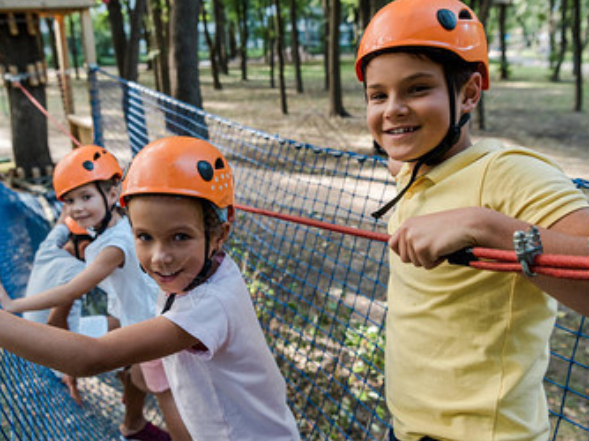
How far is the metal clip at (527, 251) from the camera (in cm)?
87.5
